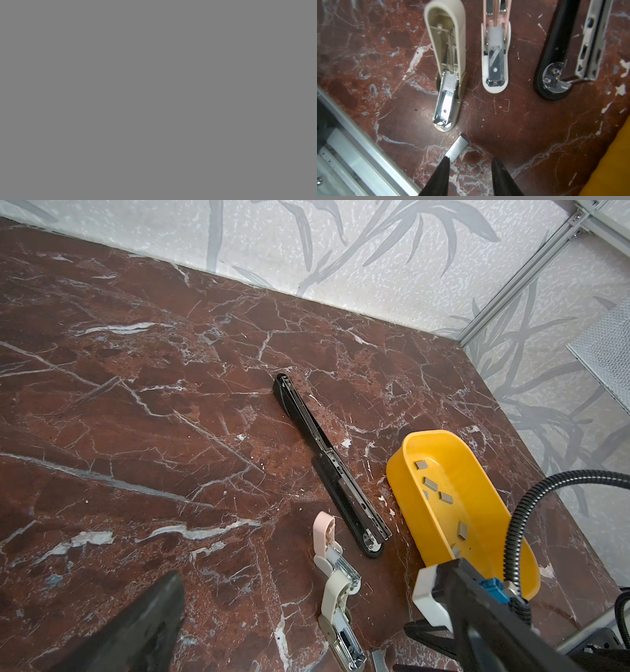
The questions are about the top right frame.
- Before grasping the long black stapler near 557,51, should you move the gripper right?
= Yes
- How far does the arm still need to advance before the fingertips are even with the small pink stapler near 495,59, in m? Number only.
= 0.054
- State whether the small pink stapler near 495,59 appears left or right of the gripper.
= right
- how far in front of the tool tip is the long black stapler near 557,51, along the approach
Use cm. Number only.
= 5.7
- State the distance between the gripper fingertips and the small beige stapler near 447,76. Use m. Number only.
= 0.076
